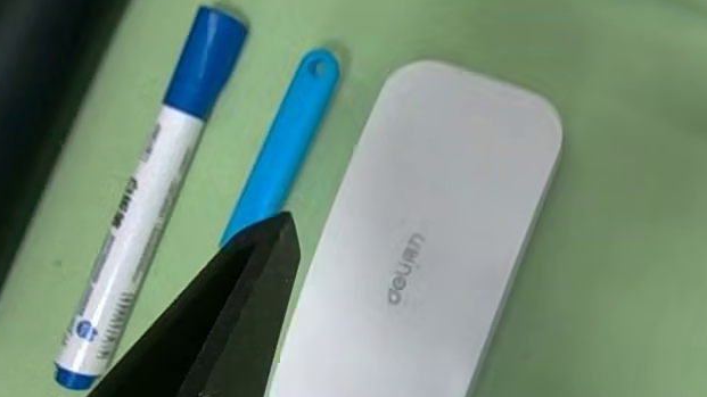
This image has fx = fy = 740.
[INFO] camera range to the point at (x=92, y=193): 12.0 inches
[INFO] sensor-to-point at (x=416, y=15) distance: 10.7 inches
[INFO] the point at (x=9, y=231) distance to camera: 11.8 inches
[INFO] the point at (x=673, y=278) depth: 8.9 inches
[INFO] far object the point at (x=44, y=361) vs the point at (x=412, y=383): the point at (x=44, y=361)
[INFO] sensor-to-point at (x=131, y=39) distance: 12.2 inches
